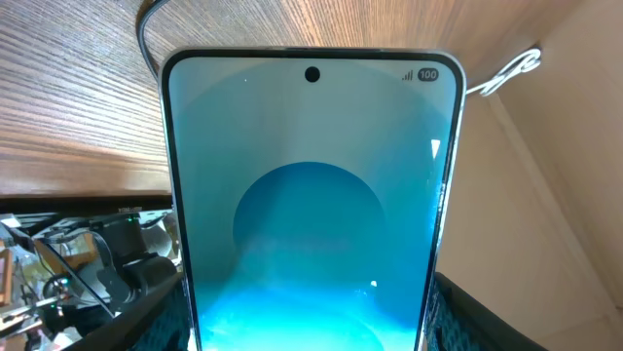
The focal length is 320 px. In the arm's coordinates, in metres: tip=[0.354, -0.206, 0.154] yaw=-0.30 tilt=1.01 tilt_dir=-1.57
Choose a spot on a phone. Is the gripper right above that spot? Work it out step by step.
Phone: pixel (312, 131)
Where the gripper would land: (309, 288)
Offset right in the image: about 0.018 m
Offset up in the image: about 0.027 m
Image right, in the arm's axes = (cos(yaw), sin(yaw)) = (cos(-0.30), sin(-0.30)) = (0.955, -0.296)
Image up, in the arm's axes = (-sin(yaw), cos(yaw)) = (0.296, 0.955)
Move = offset right * image right + offset up * image up = 0.018 * (0.955, -0.296) + 0.027 * (0.296, 0.955) = (0.025, 0.020) m
New position = tip + move = (0.354, -0.206) + (0.025, 0.020) = (0.379, -0.186) m
Distance to move = sqrt(0.025^2 + 0.020^2) = 0.032 m
Lined up (within 0.02 m)? 0.032 >= 0.02, so no
